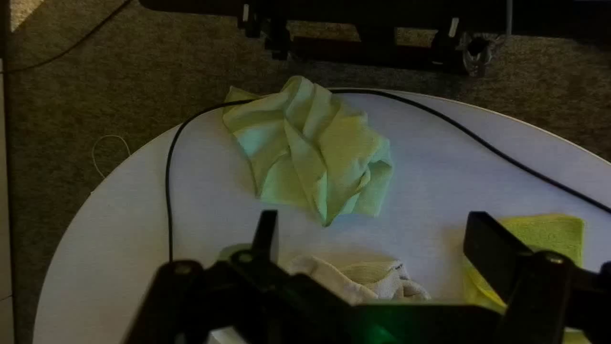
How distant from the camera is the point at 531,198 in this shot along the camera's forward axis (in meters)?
0.478

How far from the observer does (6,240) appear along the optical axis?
166.2cm

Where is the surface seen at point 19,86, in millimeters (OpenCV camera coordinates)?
(-1275, -388, 1549)

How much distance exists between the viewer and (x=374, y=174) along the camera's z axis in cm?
53.3

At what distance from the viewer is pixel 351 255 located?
22.17 inches

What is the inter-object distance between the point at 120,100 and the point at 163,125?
218mm

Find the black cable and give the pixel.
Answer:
(169,201)

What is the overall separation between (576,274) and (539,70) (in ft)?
3.752

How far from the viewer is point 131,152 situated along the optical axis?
4.835ft

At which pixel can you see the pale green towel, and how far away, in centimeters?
(310, 147), 53.2 centimeters

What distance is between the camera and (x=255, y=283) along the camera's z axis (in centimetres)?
10.2

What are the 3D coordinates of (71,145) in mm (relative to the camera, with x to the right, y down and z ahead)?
(-1035, -127, 1533)

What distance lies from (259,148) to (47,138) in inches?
57.45

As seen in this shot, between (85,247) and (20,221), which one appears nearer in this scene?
(85,247)

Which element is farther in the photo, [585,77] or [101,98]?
[101,98]

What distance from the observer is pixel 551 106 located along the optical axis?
1.043 metres

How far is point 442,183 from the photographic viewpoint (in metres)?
0.507

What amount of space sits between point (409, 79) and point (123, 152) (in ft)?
3.866

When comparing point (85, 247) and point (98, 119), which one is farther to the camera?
point (98, 119)
